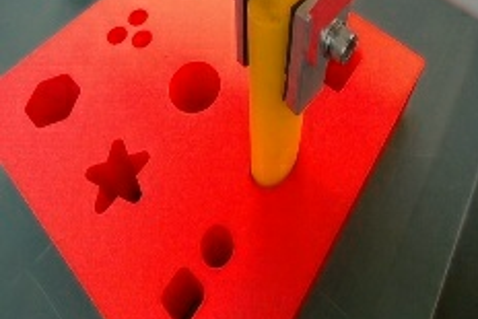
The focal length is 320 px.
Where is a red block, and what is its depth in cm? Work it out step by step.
Location: (141, 178)
Edge pixels: (21, 62), (330, 248)
Apparent span = √((330 - 21)² + (248 - 62)²) = 361 px
True span ≈ 23.2 cm
Depth = focal length × true span / apparent span = 320 × 23.2 / 361 = 20.6 cm
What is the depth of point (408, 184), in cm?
24.4
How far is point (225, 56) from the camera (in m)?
0.233
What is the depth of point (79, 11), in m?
0.333
